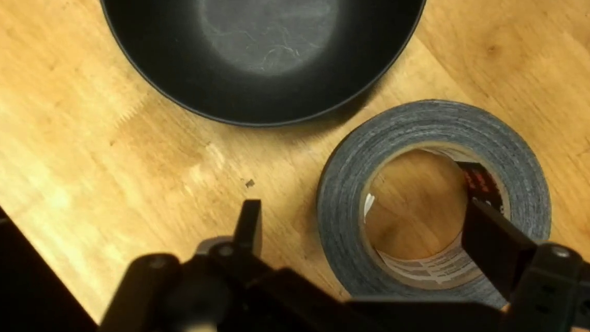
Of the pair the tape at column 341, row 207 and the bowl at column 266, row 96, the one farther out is the bowl.
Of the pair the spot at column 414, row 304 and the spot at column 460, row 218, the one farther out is the spot at column 460, row 218.
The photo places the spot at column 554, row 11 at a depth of 9.8 inches.
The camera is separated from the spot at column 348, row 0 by 9.9 inches.
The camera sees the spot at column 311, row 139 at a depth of 10.2 inches.
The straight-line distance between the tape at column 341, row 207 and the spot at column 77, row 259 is 7.8 inches.
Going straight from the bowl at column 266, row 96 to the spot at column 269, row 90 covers 0.3 inches.
